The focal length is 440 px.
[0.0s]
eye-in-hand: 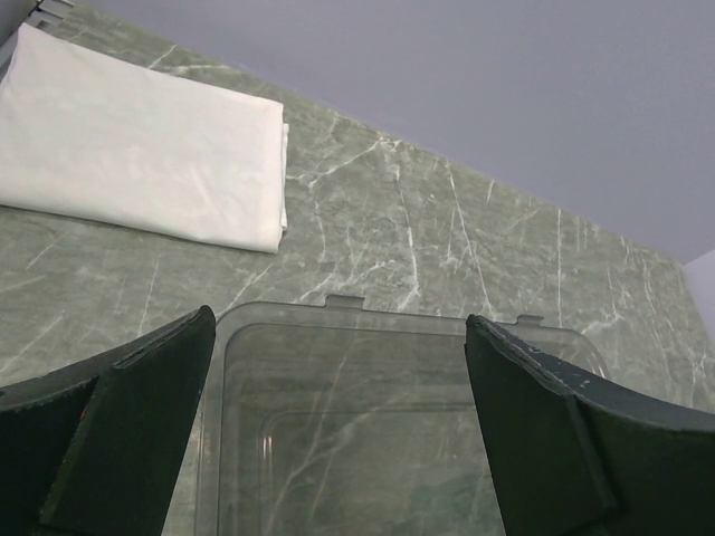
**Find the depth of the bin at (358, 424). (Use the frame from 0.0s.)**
41.7 cm

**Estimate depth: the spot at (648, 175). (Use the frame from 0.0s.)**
71.0 cm

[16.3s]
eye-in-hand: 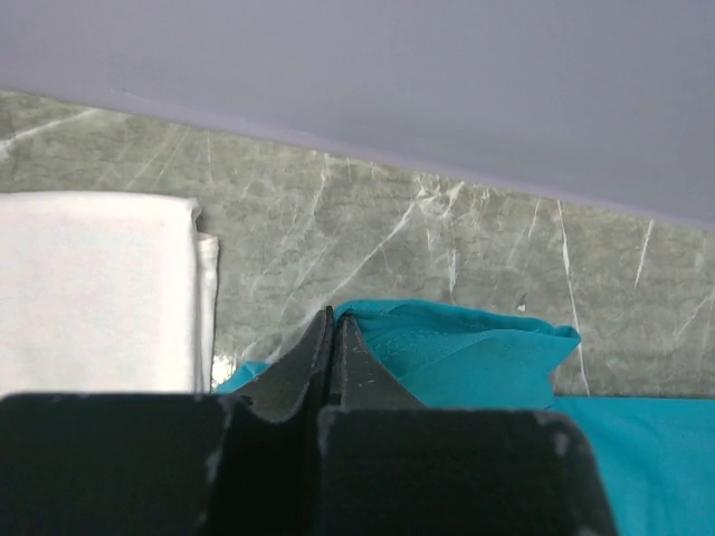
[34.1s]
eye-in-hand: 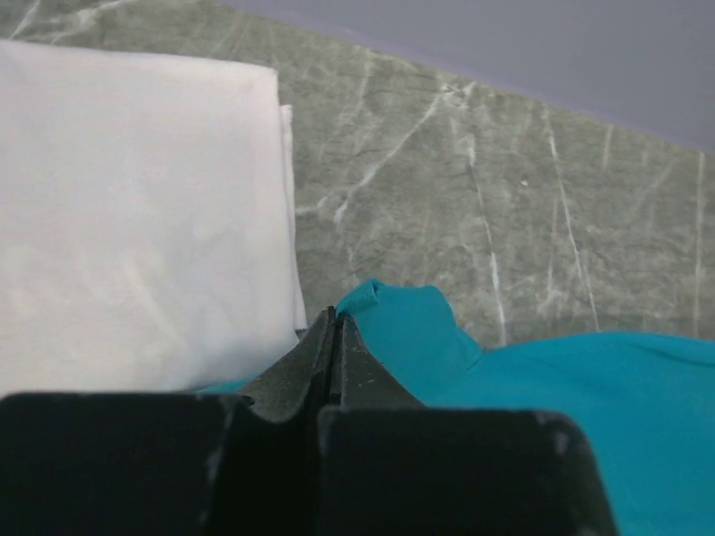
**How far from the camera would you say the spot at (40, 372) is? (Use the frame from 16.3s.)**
23.5 cm

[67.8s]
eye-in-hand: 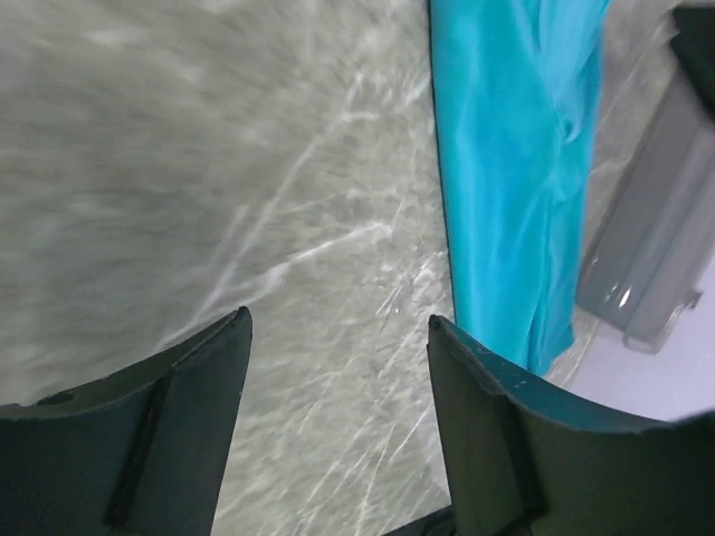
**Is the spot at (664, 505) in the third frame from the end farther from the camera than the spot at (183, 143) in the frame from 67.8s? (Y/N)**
Y

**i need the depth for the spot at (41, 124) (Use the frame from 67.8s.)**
15.2 cm

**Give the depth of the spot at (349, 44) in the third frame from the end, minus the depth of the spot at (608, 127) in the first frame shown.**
-41.3 cm

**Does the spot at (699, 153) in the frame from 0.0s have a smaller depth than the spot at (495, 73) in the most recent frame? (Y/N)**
N

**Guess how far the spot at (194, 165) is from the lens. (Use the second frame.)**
29.8 cm

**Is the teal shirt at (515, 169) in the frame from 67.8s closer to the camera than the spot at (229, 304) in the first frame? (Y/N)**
Y

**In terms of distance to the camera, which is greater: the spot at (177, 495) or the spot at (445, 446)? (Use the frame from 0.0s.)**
the spot at (445, 446)

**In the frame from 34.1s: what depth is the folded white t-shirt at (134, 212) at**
26.1 cm

